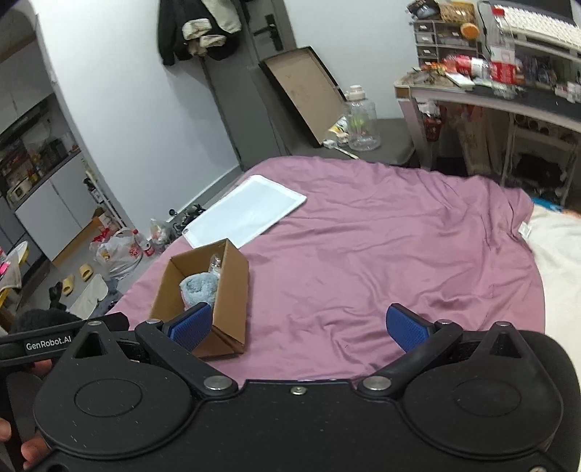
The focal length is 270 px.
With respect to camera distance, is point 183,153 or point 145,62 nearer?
point 145,62

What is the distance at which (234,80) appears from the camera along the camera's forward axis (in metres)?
1.437

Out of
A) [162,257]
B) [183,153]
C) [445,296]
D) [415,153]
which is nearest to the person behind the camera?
[445,296]

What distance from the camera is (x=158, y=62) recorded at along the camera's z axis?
1.228 metres

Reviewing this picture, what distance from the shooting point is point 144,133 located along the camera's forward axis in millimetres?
1335

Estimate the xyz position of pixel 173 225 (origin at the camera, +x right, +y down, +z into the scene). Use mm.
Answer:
(-746, -83, 1506)

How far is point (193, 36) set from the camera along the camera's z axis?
1.018 metres

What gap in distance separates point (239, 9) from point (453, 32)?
3.529 ft

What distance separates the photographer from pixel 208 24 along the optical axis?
986mm

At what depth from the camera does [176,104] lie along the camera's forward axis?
1434 mm

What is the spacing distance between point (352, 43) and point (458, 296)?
1.091 meters

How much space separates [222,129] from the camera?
1.772 metres

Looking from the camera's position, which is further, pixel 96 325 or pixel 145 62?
pixel 145 62

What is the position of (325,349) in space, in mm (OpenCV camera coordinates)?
(40, 163, 379)

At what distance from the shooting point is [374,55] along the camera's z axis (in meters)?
0.919

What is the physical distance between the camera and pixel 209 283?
0.448 meters

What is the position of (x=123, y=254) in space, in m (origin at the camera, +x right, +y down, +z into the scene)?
(-1.063, 0.092, 1.405)

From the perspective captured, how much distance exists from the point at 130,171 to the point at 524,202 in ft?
5.780

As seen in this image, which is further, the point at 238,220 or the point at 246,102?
the point at 246,102

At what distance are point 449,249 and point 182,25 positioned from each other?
5.048 ft

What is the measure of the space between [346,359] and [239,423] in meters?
0.349

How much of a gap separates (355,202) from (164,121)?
4.584ft

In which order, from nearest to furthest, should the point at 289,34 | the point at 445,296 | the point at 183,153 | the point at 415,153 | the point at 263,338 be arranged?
the point at 445,296 < the point at 263,338 < the point at 415,153 < the point at 289,34 < the point at 183,153
